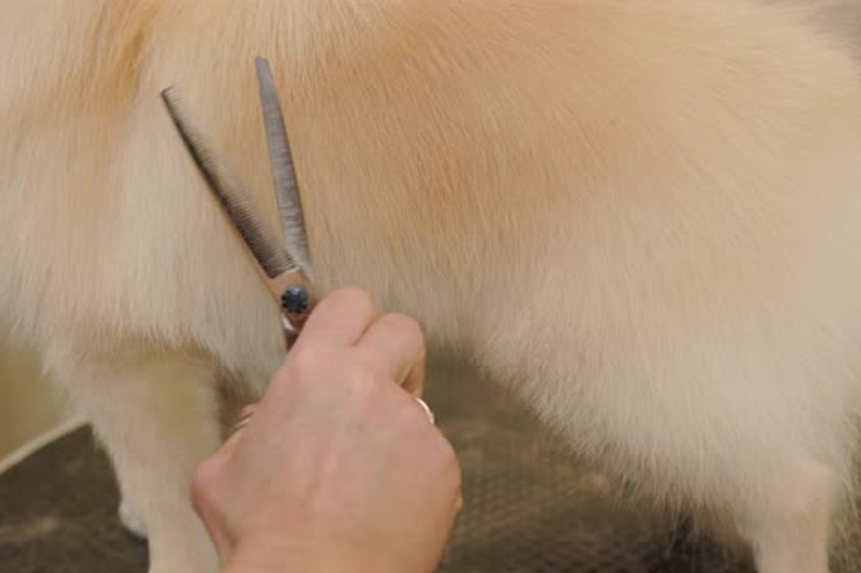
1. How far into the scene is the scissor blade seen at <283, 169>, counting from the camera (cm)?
45.9 cm from the camera.
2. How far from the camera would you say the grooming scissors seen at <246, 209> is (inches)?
The camera is 18.3 in from the grooming scissors seen at <246, 209>.
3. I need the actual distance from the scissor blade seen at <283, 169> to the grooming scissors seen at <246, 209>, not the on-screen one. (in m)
approx 0.018 m
